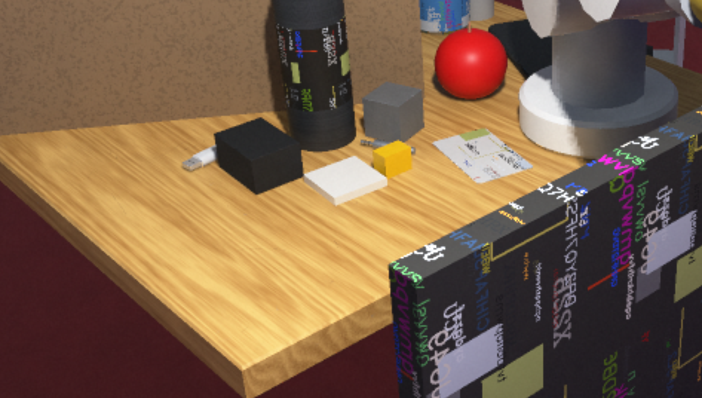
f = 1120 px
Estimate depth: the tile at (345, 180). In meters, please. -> It's roughly 0.929 m from the lens.
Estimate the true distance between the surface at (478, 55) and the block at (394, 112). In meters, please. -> approx 0.105 m
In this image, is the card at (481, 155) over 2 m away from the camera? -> No
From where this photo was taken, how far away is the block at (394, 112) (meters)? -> Somewhere near 0.976 m.
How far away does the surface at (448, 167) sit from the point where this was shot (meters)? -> Roughly 0.949 m.
